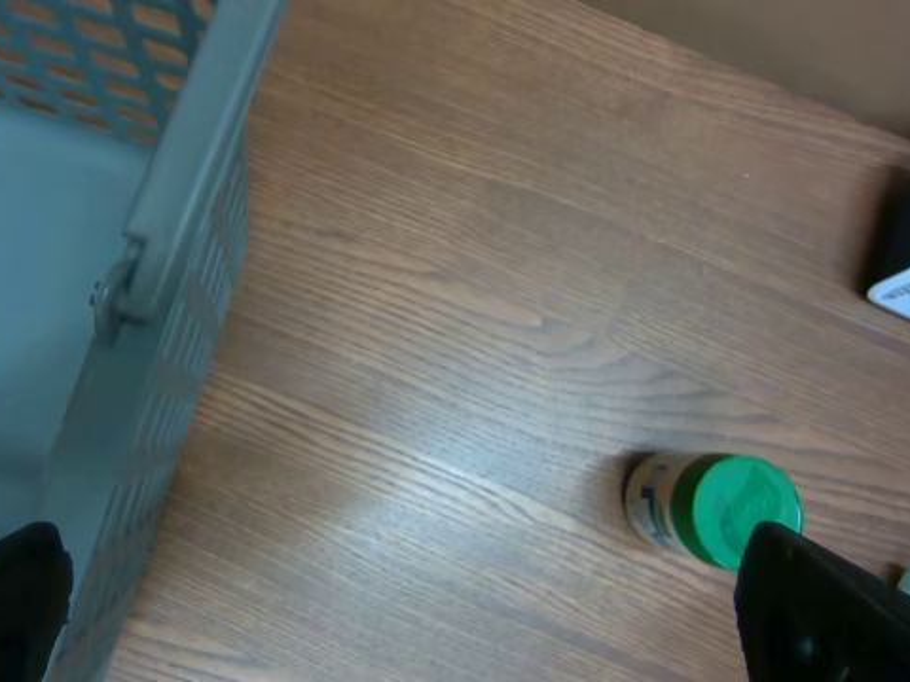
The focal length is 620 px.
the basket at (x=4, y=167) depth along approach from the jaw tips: 36 cm.
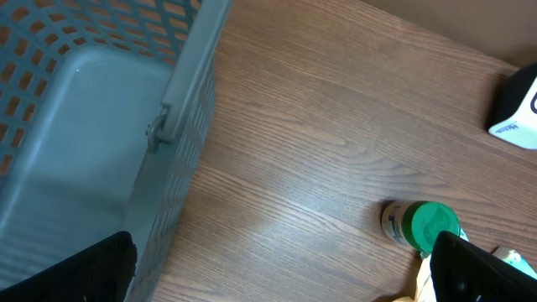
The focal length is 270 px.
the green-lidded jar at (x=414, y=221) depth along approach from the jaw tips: 16 cm.
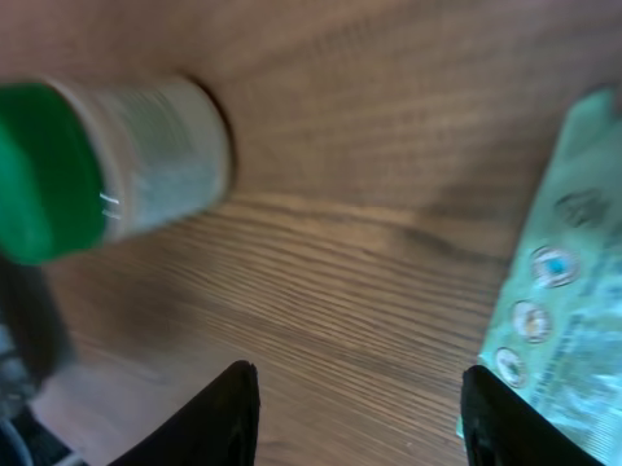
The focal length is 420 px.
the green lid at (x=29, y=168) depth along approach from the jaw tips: 6 cm.
